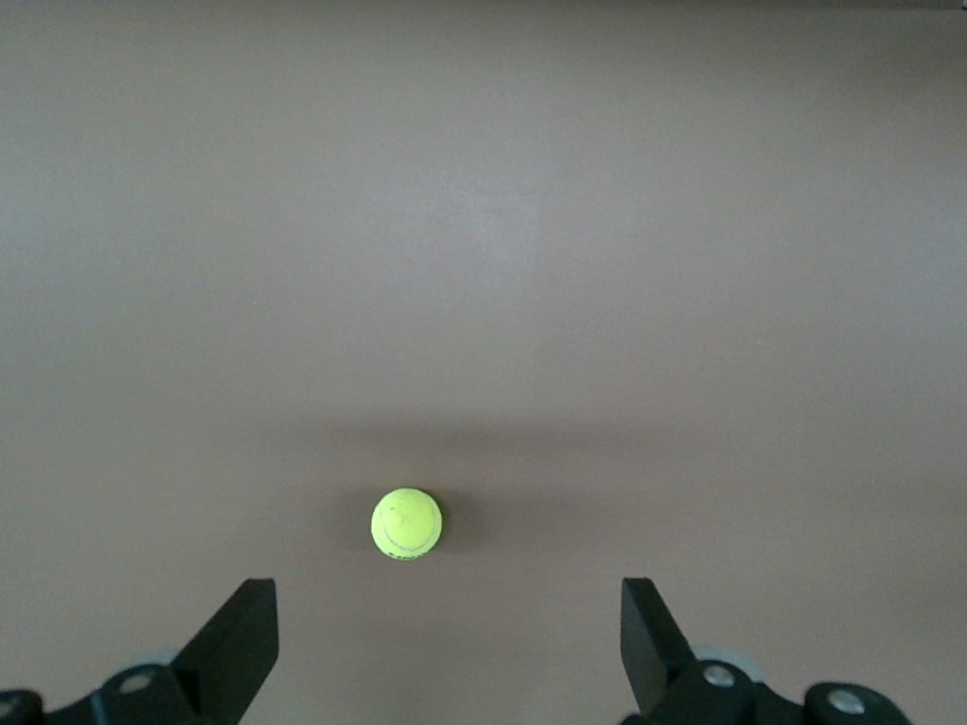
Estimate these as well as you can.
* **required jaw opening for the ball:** 64 mm
